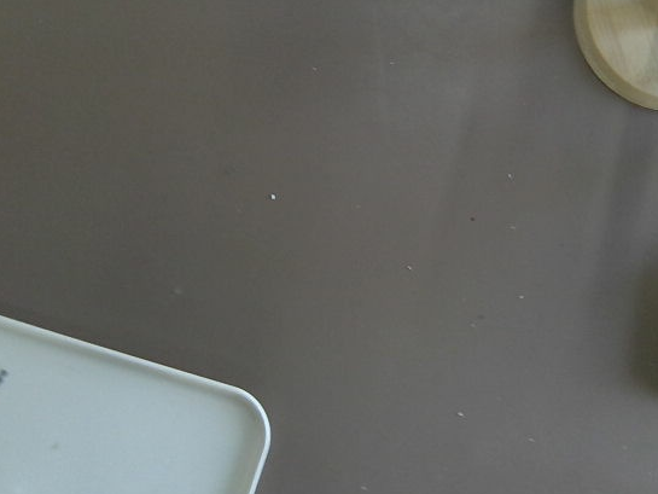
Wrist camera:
Range to pixel (329, 192)? (in centimeters)
=> 41.2
the depth at pixel (458, 178)? (in centimeters)
=> 41.4
What's the distance from my viewpoint to pixel (254, 370)? (in centimeters)
=> 40.2
Please give distance of pixel (645, 371) from pixel (545, 385). (in centimeters)
=> 7.6
In the actual world, pixel (254, 370) is how far from pixel (458, 178)? (in centimeters)
=> 20.5
Could you estimate how far pixel (76, 407) is from the camera? (in centimeters)
=> 39.6
I'd like the distance from the camera to pixel (645, 371). (in centimeters)
=> 40.7
